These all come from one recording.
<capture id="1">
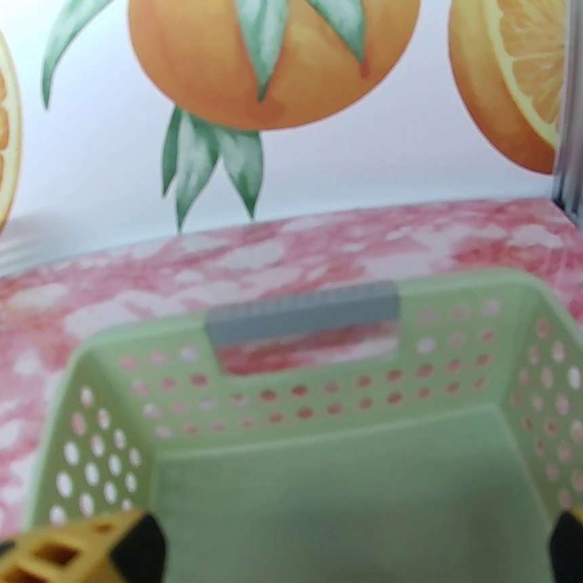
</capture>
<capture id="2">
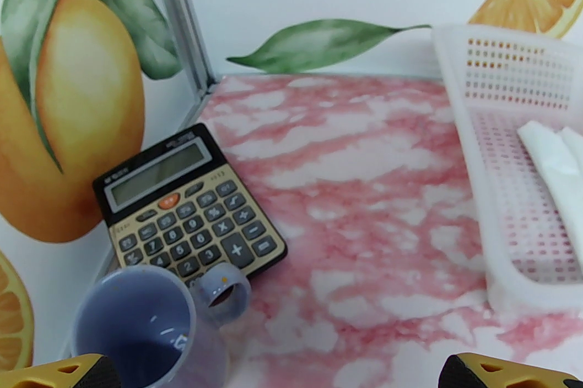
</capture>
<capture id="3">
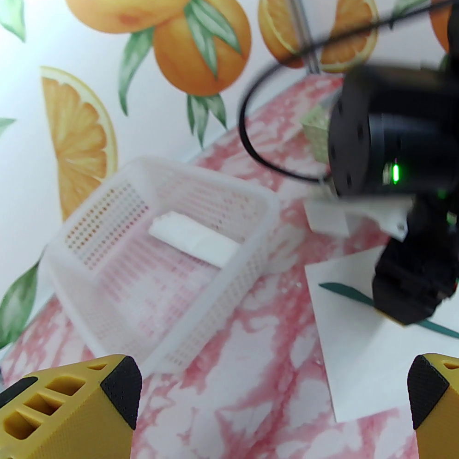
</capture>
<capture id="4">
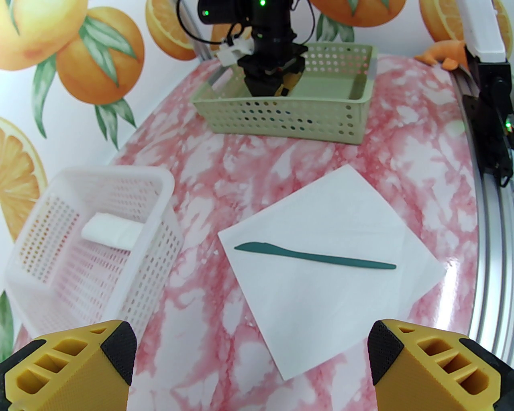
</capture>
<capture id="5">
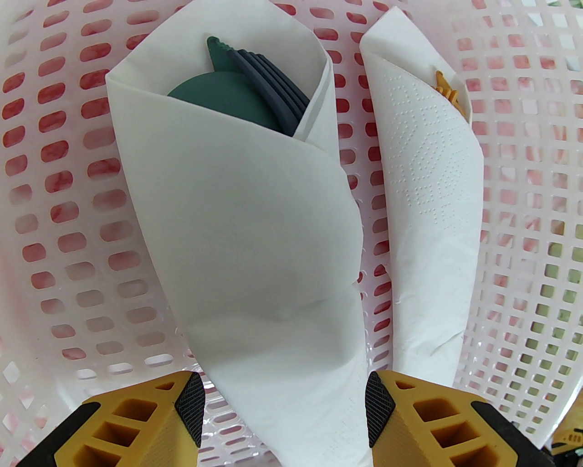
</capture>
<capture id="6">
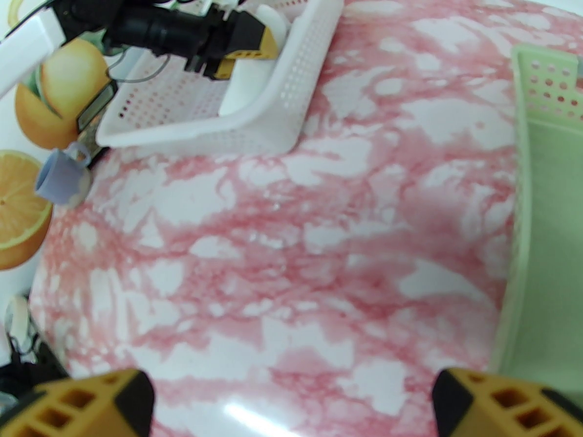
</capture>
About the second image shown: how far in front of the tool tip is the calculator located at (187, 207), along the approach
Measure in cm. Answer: The fingertips would come level with the calculator located at (187, 207) after a forward move of 25.2 centimetres.
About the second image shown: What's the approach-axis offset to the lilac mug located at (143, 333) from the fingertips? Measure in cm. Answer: Looking down the gripper's axis, the fingertips are behind the lilac mug located at (143, 333) by 12.5 centimetres.
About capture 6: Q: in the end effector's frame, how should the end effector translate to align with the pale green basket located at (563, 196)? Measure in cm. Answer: The sideways and vertical offset from the gripper's axis to the pale green basket located at (563, 196) is 21.5 centimetres to the right and 2.6 centimetres up.
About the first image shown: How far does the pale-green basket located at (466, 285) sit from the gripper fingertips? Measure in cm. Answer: Straight-line range from the fingertips to the pale-green basket located at (466, 285): 12.3 centimetres.
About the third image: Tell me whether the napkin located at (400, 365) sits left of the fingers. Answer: No.
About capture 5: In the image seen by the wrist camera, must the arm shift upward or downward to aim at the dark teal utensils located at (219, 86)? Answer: To line up on the dark teal utensils located at (219, 86), the camera view shows the gripper should go up.
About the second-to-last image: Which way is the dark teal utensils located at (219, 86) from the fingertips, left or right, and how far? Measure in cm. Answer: To line the gripper up with the dark teal utensils located at (219, 86), it needs to move 1.1 centimetres to the left.
